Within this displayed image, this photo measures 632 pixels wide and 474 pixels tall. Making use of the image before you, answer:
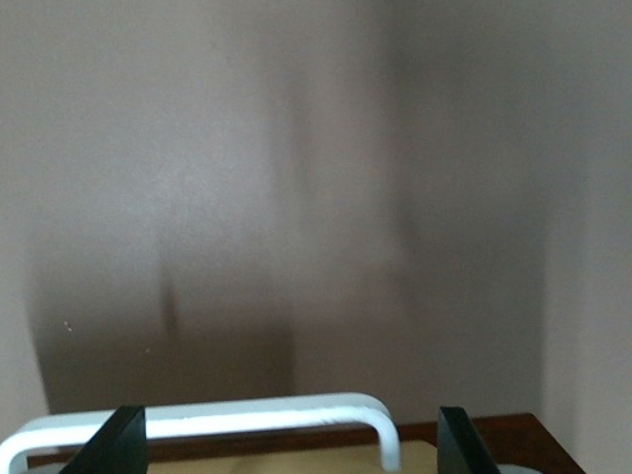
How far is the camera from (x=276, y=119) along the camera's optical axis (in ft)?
1.046

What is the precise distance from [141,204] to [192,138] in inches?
2.18

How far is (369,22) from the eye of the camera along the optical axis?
307mm

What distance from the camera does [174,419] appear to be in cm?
20.8

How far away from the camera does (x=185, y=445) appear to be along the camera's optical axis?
0.250 m

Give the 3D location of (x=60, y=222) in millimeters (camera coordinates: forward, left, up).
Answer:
(329, 168, 10)

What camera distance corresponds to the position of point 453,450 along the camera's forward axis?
0.130 metres

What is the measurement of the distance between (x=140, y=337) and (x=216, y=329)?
0.053 meters

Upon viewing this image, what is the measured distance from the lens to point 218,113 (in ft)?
1.039

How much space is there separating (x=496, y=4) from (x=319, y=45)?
11.4 centimetres

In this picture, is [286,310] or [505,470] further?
[286,310]

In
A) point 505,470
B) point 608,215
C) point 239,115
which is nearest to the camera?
point 505,470

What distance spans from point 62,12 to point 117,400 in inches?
10.26

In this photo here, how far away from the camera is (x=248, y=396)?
36.0 centimetres

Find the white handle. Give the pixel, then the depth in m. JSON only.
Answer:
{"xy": [192, 425], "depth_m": 0.207}

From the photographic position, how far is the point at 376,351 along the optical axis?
0.357 m

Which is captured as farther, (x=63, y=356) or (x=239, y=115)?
(x=63, y=356)

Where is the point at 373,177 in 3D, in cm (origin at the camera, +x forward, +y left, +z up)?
(33.0, -3.8, 4.0)
